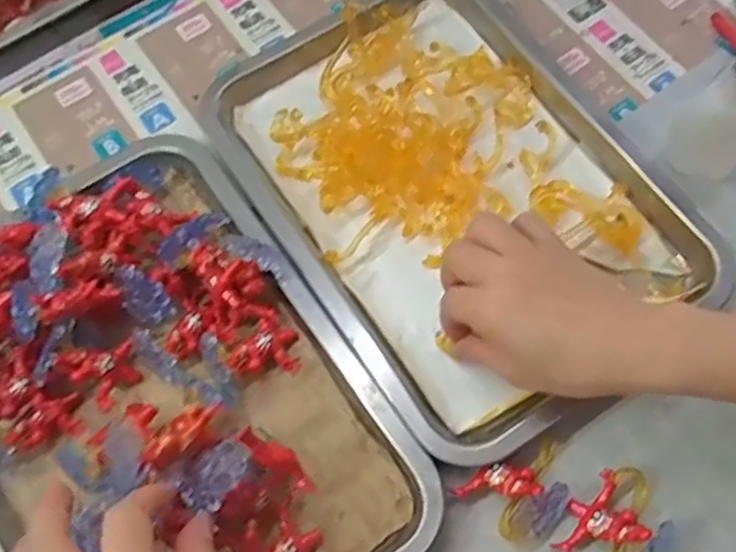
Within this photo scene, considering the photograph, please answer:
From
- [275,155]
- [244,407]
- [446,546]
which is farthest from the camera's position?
[275,155]

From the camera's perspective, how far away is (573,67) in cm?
47.3

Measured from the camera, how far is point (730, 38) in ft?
1.521

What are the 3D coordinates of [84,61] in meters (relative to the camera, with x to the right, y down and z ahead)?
(-0.200, -0.150, 0.524)

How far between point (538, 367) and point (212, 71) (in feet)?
1.080

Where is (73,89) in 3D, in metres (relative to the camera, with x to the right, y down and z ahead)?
(-0.205, -0.129, 0.515)

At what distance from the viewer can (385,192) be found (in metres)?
0.431

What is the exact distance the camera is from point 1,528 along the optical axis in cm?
36.5

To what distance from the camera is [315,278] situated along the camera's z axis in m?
0.400

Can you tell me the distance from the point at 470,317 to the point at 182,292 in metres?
0.178

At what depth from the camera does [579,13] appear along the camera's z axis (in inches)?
19.38

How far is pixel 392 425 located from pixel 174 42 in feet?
1.097

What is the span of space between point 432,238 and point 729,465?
8.34 inches

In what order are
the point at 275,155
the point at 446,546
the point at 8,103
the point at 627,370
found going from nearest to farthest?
the point at 627,370
the point at 446,546
the point at 275,155
the point at 8,103

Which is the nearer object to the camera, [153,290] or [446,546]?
[446,546]

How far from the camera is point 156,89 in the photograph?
50.6cm

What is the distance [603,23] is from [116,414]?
1.349ft

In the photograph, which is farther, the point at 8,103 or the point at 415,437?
the point at 8,103

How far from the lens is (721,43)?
0.465 metres

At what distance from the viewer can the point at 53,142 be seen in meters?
0.494

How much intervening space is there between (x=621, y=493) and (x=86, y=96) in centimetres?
43.9

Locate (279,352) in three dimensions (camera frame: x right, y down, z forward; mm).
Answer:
(-50, 44, 388)
